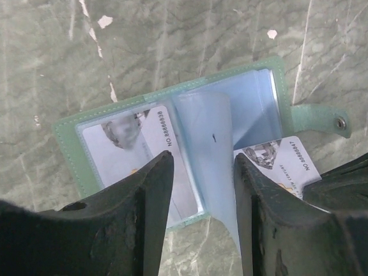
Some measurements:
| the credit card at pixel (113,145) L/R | Left |
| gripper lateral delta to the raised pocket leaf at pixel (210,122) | Right: 0.3cm |
